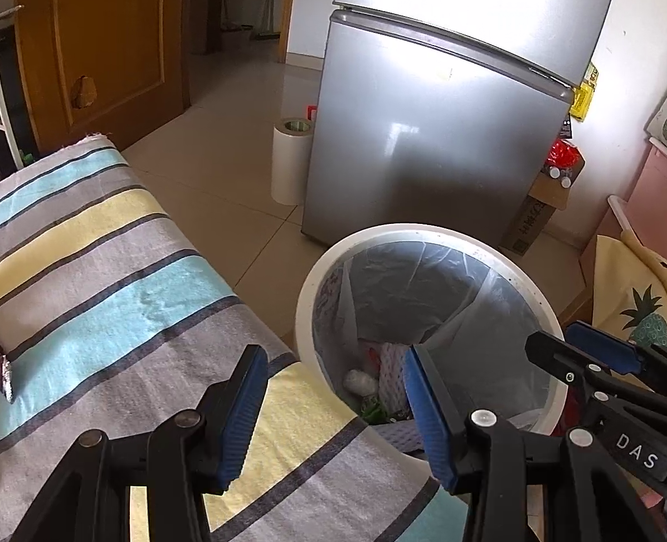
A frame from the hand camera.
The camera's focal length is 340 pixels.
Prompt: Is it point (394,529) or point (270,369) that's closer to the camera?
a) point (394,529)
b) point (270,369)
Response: a)

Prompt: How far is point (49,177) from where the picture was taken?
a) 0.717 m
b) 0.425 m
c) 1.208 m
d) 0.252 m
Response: d)

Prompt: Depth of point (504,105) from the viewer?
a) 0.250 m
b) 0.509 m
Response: b)

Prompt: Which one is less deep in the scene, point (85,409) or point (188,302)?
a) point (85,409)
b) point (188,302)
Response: a)

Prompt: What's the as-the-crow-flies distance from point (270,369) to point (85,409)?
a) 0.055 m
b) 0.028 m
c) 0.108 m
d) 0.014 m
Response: c)

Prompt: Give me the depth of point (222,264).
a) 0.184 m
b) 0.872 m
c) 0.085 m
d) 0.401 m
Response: b)

